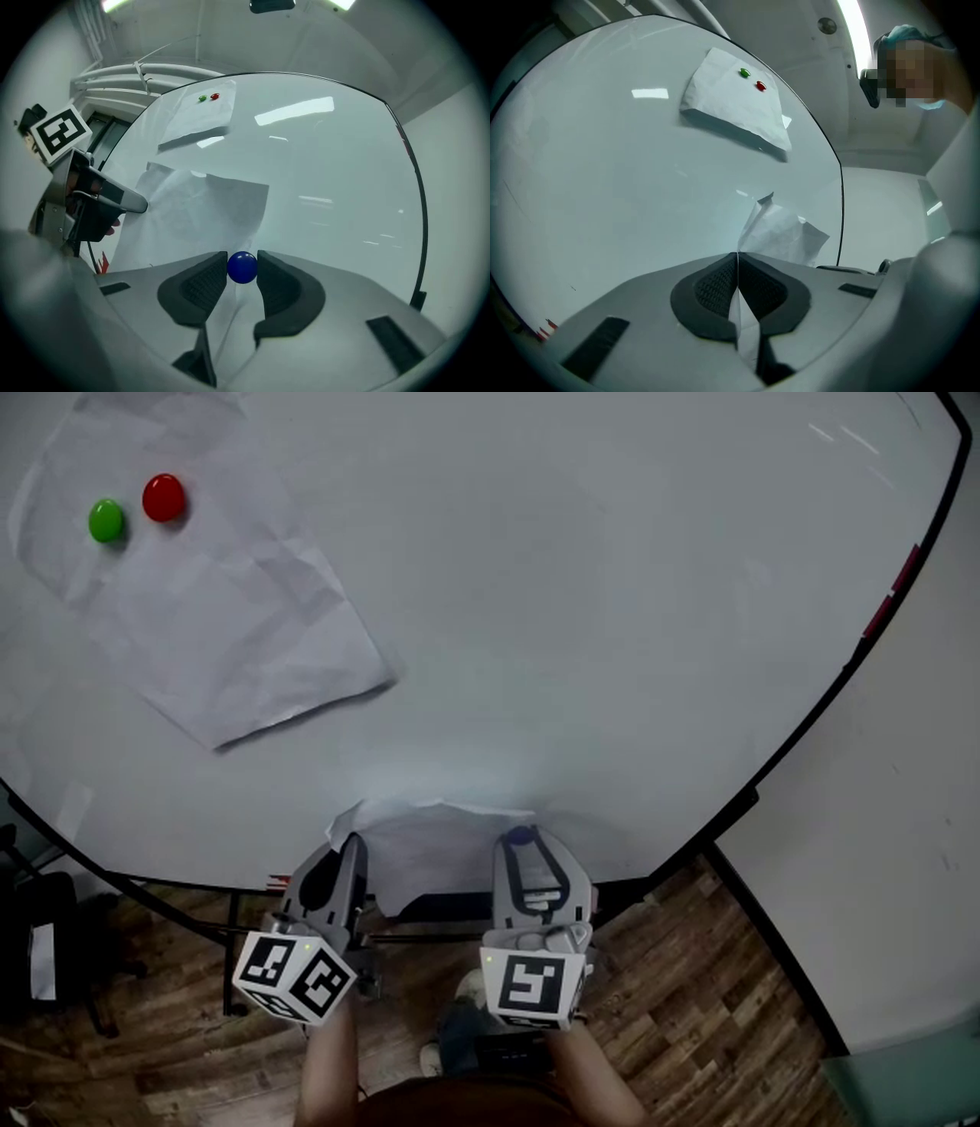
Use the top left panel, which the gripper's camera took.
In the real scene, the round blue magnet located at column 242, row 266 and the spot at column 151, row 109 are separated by 790 mm, point to point.
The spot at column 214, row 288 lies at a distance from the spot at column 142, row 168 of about 321 mm.
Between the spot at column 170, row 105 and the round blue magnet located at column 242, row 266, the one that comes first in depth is the round blue magnet located at column 242, row 266.
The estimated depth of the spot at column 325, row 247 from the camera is 115 mm.
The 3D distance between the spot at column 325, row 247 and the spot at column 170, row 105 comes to 662 mm.
